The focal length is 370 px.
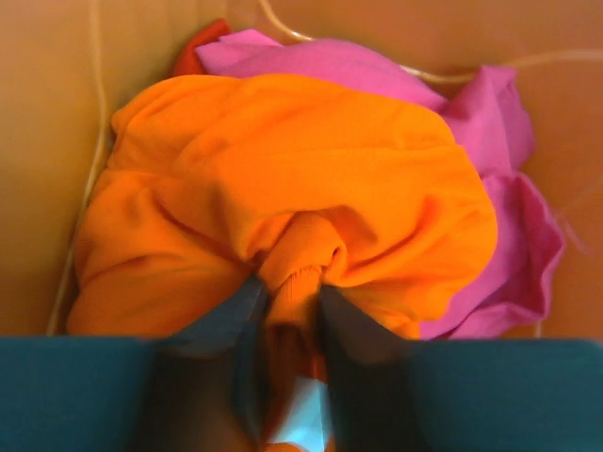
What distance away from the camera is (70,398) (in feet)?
0.099

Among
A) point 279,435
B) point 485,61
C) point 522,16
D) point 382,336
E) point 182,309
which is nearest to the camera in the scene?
point 382,336

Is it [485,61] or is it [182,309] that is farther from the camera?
[485,61]

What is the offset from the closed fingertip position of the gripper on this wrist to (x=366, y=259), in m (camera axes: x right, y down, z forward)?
(0.026, -0.008, -0.023)

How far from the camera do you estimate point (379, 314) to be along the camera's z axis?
5.09 inches

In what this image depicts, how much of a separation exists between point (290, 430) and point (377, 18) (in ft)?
0.615

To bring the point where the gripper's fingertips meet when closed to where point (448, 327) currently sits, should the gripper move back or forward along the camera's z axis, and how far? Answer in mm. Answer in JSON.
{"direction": "forward", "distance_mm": 25}

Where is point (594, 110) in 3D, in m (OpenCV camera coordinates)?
(0.153, -0.060, 0.186)

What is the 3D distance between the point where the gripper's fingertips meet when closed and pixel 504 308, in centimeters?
11.6

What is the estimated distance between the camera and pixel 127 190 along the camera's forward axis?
5.58 inches

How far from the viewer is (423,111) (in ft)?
0.441

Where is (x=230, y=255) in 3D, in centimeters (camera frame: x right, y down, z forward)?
(-2.2, 0.9, 12.8)

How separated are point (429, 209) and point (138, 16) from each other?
148 millimetres

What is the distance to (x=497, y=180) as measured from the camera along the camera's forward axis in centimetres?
18.7

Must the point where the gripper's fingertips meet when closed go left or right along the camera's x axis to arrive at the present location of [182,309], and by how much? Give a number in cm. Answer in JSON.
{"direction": "left", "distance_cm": 3.7}

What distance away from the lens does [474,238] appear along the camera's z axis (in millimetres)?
136

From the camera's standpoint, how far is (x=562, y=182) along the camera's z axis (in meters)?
0.206

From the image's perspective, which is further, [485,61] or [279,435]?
[485,61]

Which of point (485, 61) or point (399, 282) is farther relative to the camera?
point (485, 61)

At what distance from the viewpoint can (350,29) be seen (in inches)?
7.59

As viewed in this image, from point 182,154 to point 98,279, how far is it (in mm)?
54

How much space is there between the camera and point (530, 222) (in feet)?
0.622

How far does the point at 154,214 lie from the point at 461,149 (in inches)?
4.53

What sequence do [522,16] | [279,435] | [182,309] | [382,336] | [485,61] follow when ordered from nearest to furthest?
[382,336], [279,435], [182,309], [522,16], [485,61]

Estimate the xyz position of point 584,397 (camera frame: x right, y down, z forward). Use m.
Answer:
(0.024, 0.014, 0.030)

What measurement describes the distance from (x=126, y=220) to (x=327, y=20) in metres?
0.142

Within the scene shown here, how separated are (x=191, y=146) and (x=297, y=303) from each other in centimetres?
6.8
